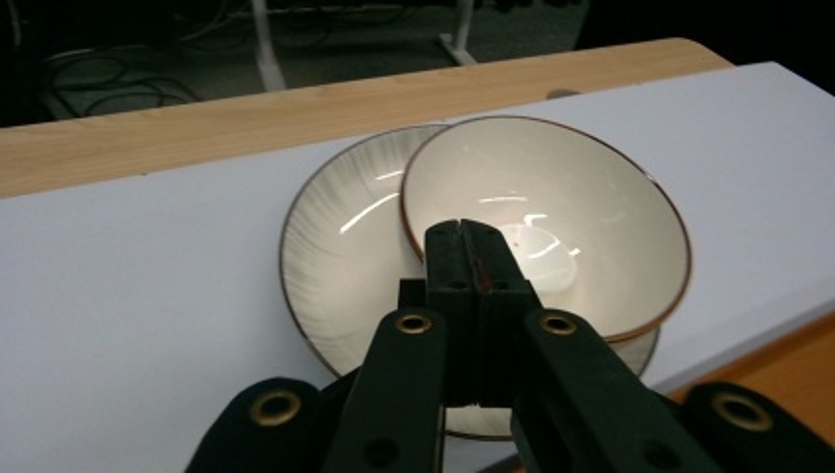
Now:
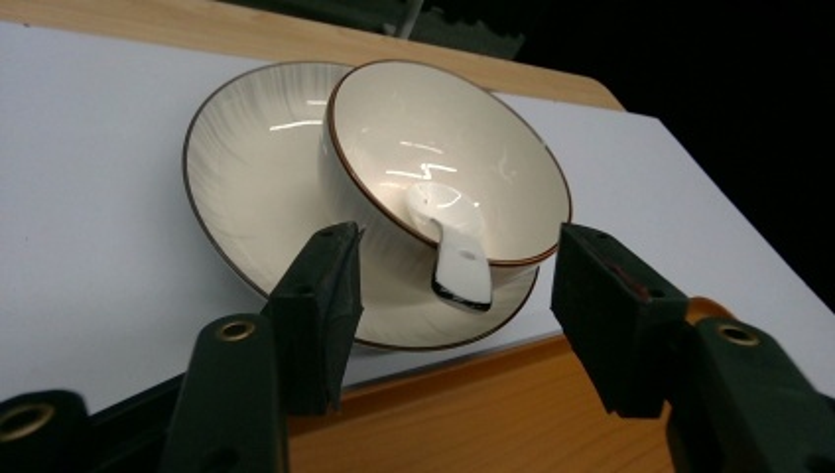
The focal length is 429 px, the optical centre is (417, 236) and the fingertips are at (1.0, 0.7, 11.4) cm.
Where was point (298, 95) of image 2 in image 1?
[371, 171]
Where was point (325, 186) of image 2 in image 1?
[409, 260]
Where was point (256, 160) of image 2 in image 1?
[345, 247]
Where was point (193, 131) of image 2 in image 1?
[285, 244]
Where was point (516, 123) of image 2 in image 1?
[611, 155]
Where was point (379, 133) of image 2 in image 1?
[457, 197]
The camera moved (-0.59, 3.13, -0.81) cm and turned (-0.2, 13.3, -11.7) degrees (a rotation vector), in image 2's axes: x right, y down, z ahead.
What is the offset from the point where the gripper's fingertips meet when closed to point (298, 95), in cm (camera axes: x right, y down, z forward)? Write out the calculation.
Same point in image 1: (371, 171)
Lens distortion: small
Without the rotation = (371, 171) rotated by (0.2, -13.3, 11.7) degrees = (282, 147)
Disparity in y = 147 - 95 = 52 px
Pixels from centre = 147 - 236 = -89 px
Depth = (focal length * move down - pixels from centre * move ahead) / disparity = (429 * 3.13 - (-89) * (-0.81)) / 52 = (1342.77 - 72.09) / 52 = 1270.68 / 52 = 24.4 cm
Right of the camera = (x - centre x) * depth / focal length = (298 - 417) * 24.4 / 429 = -6.8 cm
Down from the camera = (y - centre y) * depth / focal length = (95 - 236) * 24.4 / 429 = -8.0 cm
From the fingertips = (right, down, depth) - fingertips = (-6.8, -8.0, 24.4) - (1.0, 0.7, 11.4) = (-7.8, -8.7, 13.0) cm
Is that point where the fingertips would close? no
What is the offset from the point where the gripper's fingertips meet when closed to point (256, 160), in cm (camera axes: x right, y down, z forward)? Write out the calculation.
Same point in image 1: (345, 247)
Lens distortion: small
Without the rotation = (345, 247) rotated by (0.2, -13.3, 11.7) degrees = (236, 220)
Disparity in y = 220 - 160 = 60 px
Pixels from centre = 220 - 236 = -16 px
Depth = (focal length * move down - pixels from centre * move ahead) / disparity = (429 * 3.13 - (-16) * (-0.81)) / 60 = (1342.77 - 12.96) / 60 = 1329.81 / 60 = 22.2 cm
Right of the camera = (x - centre x) * depth / focal length = (256 - 417) * 22.2 / 429 = -8.3 cm
Down from the camera = (y - centre y) * depth / focal length = (160 - 236) * 22.2 / 429 = -3.9 cm
From the fingertips = (right, down, depth) - fingertips = (-8.3, -3.9, 22.2) - (1.0, 0.7, 11.4) = (-9.3, -4.6, 10.8) cm
Is that point where the fingertips would close? no
